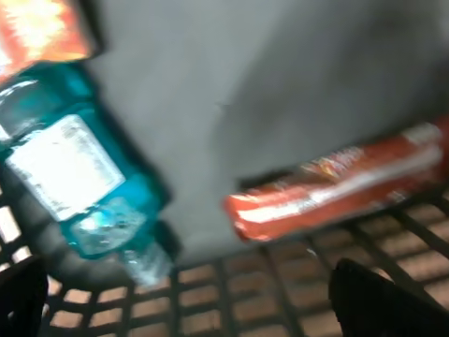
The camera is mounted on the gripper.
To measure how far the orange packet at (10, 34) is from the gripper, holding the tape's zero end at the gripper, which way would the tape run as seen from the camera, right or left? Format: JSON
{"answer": "left"}
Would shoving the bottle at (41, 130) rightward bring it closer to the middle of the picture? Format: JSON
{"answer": "yes"}
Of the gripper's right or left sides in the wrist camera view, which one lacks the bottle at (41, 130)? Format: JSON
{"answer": "right"}
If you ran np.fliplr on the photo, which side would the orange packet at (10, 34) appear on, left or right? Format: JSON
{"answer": "right"}
